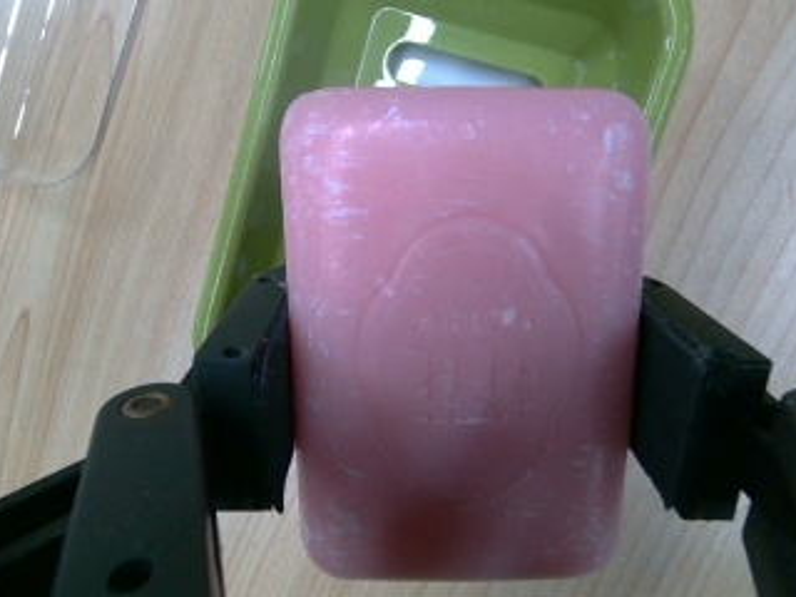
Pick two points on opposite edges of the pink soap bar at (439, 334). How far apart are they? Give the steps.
Actual span ≈ 4.5 cm
Opposite edges: (292, 334), (635, 334)
Apparent span = 635 − 292 = 343 px
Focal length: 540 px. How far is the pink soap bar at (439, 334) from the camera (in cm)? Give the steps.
Depth = focal length × actual span / apparent span = 540 × 4.5 / 343 = 7.1 cm
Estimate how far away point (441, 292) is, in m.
0.066
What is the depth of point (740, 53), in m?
0.144
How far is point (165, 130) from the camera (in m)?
0.167
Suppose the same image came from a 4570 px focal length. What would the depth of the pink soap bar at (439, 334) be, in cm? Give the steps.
Depth = focal length × actual span / apparent span = 4570 × 4.5 / 343 = 60.0 cm
